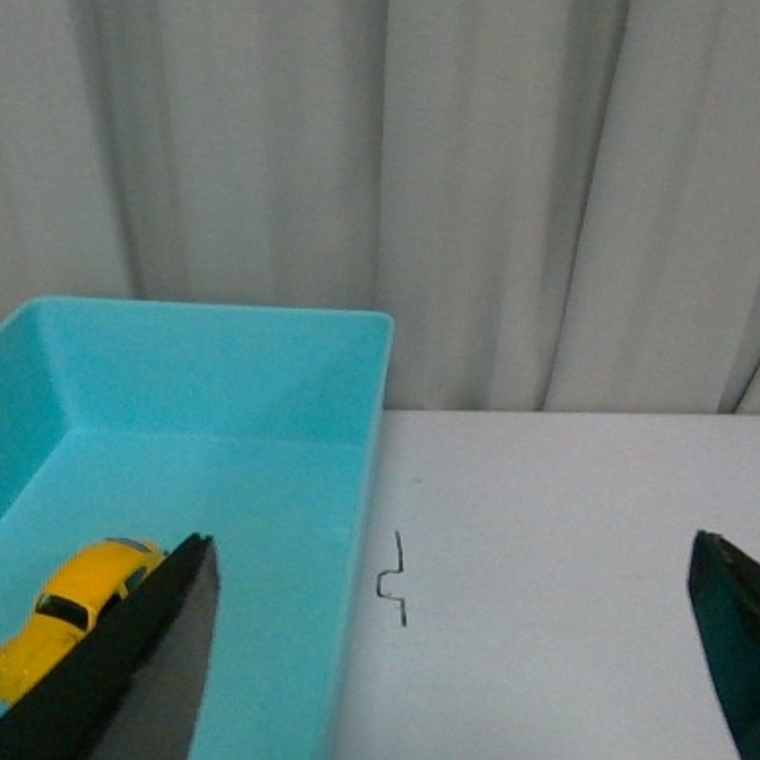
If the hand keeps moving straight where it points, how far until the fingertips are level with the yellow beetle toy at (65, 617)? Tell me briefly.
0.182m more.
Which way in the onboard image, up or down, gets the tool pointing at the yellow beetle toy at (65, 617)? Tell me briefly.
Should be down.
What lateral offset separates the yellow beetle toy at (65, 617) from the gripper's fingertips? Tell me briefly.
Probably 0.150m left.
